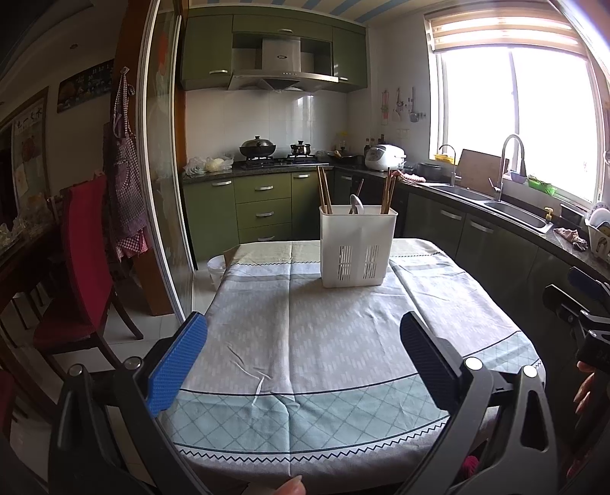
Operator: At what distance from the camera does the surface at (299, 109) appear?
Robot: 2.11m
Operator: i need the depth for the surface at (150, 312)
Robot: 1.35m
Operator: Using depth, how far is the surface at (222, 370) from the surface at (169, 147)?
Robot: 1.49m
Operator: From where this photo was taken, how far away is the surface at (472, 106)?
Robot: 1.15m
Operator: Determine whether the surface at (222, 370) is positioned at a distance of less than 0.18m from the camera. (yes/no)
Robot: no
